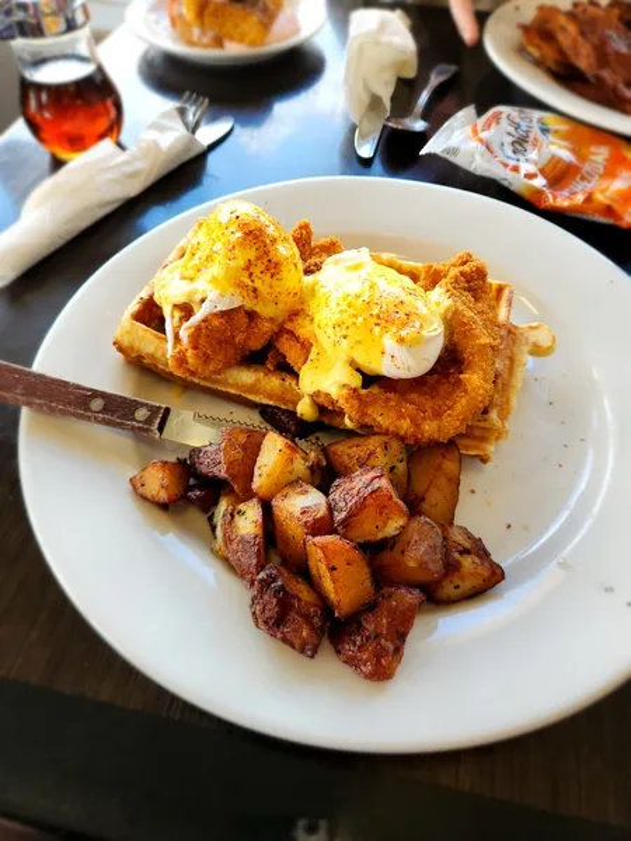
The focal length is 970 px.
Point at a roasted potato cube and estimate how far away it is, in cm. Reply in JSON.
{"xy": [289, 610], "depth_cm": 36.1}
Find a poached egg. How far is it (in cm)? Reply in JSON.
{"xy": [366, 325], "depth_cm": 41.8}
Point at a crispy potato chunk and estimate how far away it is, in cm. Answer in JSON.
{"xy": [377, 634], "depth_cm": 35.7}
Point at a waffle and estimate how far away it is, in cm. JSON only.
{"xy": [286, 381], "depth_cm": 44.5}
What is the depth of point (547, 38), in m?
0.620
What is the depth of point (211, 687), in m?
0.350
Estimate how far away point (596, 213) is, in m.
0.527
